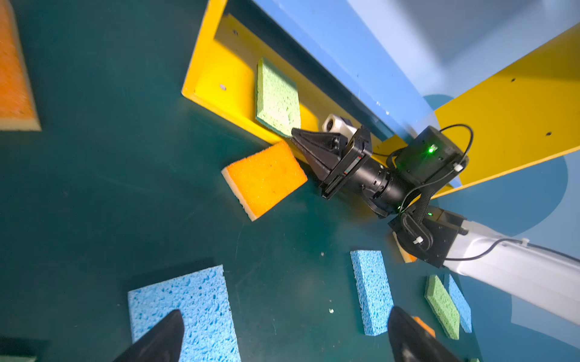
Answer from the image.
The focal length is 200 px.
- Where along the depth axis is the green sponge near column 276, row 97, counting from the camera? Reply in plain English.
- The distance between the camera and the green sponge near column 276, row 97 comes out to 0.296 m.
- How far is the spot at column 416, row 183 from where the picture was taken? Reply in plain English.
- The image puts the spot at column 416, row 183 at a depth of 0.268 m.
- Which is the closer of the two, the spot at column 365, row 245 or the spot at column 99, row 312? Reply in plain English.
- Depth-wise, of the spot at column 365, row 245 and the spot at column 99, row 312, the nearer is the spot at column 99, row 312.
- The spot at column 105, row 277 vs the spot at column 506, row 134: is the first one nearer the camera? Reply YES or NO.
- YES
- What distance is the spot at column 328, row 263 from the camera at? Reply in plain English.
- The spot at column 328, row 263 has a depth from the camera of 0.306 m.
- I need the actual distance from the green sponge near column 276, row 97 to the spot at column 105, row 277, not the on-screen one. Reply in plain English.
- The green sponge near column 276, row 97 and the spot at column 105, row 277 sit about 0.269 m from each other.
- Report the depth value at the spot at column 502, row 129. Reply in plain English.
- From the viewpoint of this photo, the spot at column 502, row 129 is 0.375 m away.
